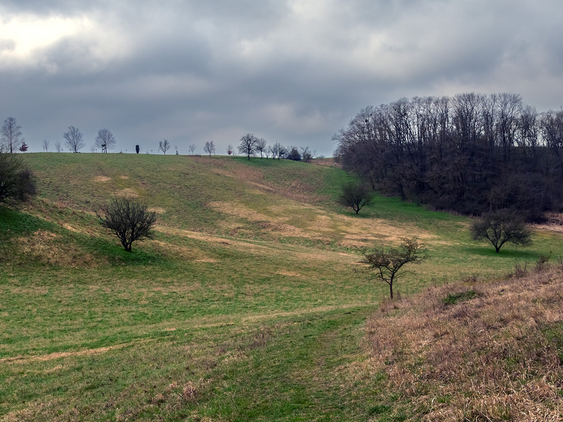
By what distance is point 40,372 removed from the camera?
645 inches

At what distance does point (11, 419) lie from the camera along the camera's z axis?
11963 millimetres

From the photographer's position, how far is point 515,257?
56.5 m

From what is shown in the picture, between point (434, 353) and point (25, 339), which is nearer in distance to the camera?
point (434, 353)

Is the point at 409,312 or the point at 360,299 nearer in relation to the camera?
the point at 409,312

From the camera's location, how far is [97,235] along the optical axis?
48.2m

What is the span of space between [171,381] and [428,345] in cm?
710

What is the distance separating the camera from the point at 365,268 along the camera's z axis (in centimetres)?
4570

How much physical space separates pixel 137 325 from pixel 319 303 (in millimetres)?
11699

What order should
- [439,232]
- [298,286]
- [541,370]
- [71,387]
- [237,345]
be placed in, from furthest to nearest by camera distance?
[439,232] → [298,286] → [237,345] → [71,387] → [541,370]

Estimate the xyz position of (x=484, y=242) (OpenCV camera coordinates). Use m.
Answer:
(28.49, 4.45, 65.86)

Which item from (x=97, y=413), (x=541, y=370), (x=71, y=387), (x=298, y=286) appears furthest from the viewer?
(x=298, y=286)

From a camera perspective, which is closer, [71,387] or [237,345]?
[71,387]

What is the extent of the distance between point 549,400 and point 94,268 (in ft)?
127

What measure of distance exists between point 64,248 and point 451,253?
139ft

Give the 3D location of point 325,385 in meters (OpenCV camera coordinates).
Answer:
(1.12, 4.37, 11.88)

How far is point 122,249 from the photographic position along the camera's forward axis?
45.8 m

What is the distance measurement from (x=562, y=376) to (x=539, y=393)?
2.43ft

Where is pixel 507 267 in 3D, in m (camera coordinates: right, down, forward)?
(22.74, 5.71, 47.27)

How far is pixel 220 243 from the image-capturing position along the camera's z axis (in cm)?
5434

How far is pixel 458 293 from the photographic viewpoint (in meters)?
19.0

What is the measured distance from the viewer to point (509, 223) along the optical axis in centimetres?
5949

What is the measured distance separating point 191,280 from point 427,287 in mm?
21002
